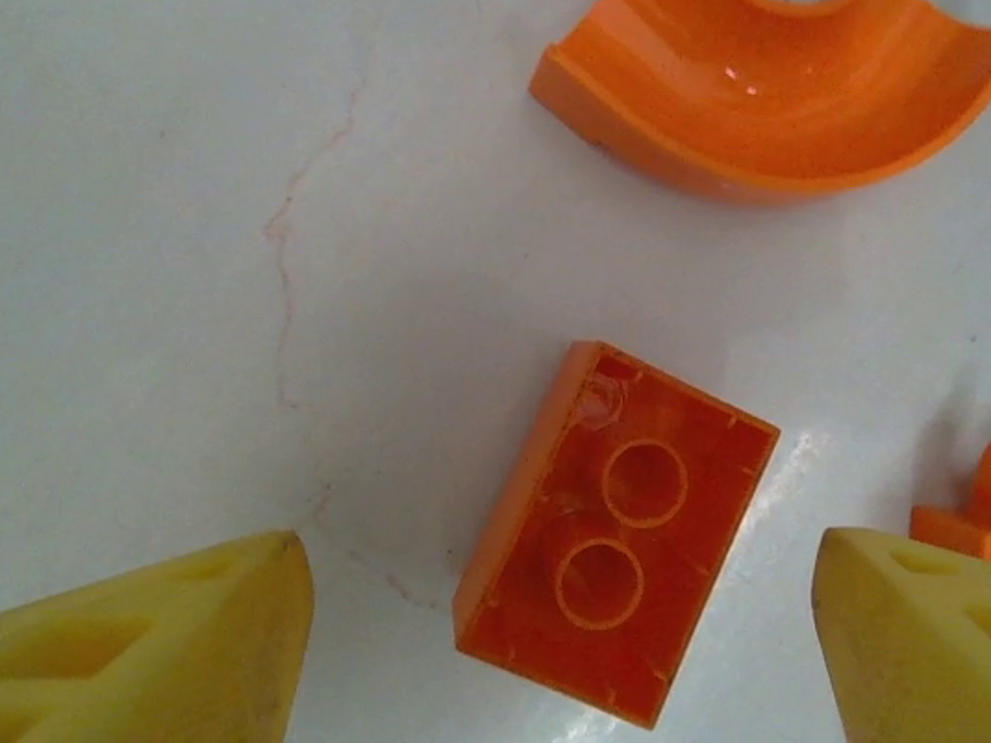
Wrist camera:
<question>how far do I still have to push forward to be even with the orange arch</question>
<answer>6.1 cm</answer>
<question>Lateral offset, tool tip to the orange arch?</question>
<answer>right 4.0 cm</answer>
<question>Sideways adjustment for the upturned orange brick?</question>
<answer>right 0.8 cm</answer>
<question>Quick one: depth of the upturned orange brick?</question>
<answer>10.8 cm</answer>
